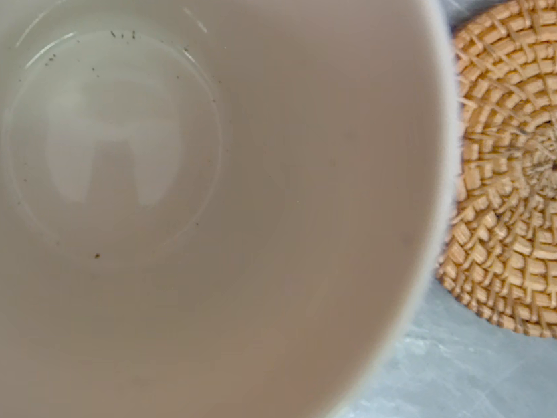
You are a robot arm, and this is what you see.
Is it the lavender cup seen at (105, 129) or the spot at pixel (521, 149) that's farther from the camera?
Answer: The spot at pixel (521, 149), by depth.
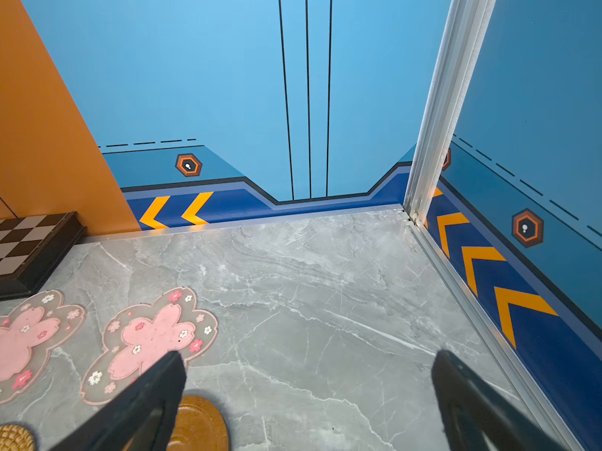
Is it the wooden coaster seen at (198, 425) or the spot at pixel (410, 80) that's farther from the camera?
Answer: The spot at pixel (410, 80), by depth.
